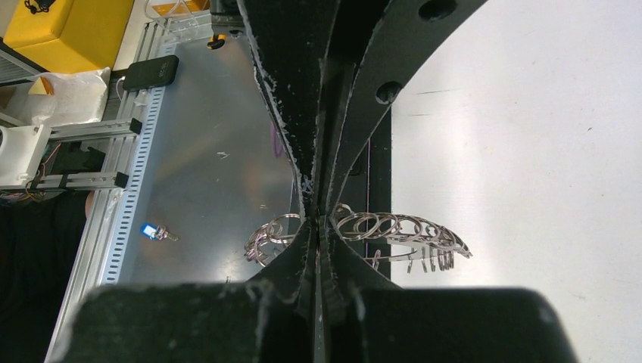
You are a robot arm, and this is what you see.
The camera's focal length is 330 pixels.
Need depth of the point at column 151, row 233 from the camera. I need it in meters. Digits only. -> 0.612
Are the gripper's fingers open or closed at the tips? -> They look closed, with the tips brought together.
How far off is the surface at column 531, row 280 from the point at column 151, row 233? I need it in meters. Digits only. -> 0.623
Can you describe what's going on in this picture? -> A black gripper reaches down over a work area, with a shiny metal object made of loops and teeth at its fingertips. Below are a grey surface and a plain white one, with a slotted metal rail along the left. Beyond the rail are a yellow case, some wiring and other bits of equipment.
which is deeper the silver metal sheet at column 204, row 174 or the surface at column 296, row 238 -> silver metal sheet at column 204, row 174
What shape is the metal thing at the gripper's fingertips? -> It is curved, with open loops along its body and a row of narrow teeth.
